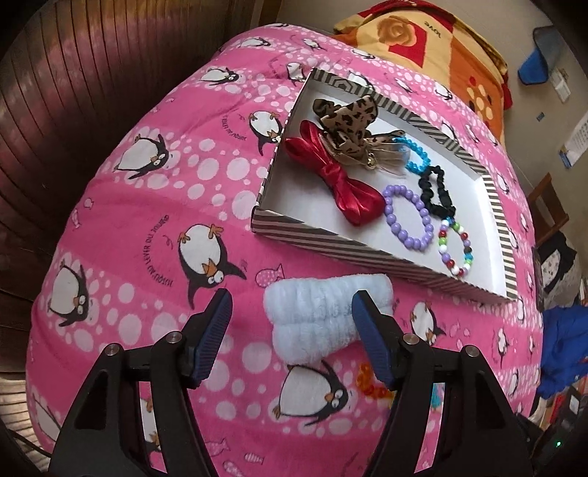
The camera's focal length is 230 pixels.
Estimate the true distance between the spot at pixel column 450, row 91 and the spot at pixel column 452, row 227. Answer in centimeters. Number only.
37.3
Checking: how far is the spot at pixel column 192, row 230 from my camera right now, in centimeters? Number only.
15.0
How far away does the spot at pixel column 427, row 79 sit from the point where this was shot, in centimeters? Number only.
32.7
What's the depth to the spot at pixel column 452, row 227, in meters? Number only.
0.222
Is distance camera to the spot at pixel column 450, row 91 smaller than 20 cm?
No.
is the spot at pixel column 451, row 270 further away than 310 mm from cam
No.
